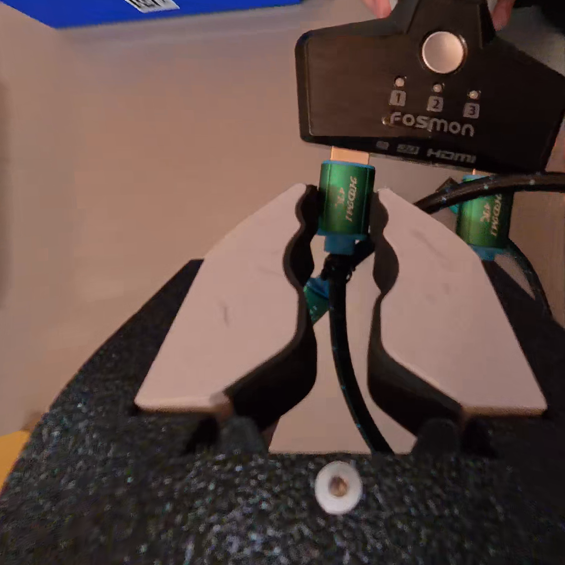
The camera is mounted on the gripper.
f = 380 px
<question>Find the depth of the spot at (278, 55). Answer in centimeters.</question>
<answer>about 32.1 centimeters</answer>
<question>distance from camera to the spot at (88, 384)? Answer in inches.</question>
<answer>about 2.9 inches</answer>
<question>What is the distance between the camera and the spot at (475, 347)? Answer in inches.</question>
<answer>about 2.7 inches</answer>
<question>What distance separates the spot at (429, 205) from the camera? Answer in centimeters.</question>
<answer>about 12.7 centimeters</answer>
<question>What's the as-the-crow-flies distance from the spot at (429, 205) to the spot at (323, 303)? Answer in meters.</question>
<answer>about 0.052 meters</answer>
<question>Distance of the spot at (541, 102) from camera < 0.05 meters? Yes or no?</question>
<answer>no</answer>
